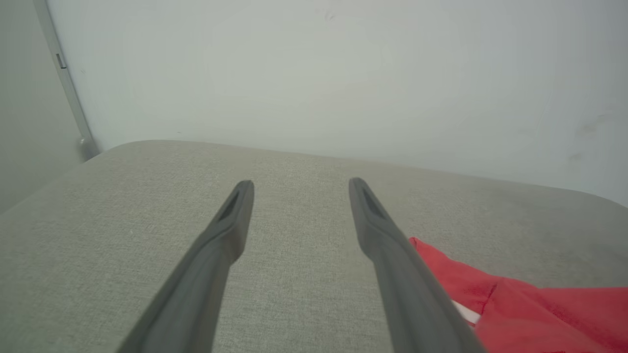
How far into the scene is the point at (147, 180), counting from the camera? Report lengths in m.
0.35 m
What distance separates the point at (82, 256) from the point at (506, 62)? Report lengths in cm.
82 cm
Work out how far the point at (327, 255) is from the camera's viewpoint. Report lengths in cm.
26 cm
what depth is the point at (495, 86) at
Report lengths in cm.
57 cm
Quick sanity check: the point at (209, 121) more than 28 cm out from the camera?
yes
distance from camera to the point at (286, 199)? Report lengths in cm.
34 cm
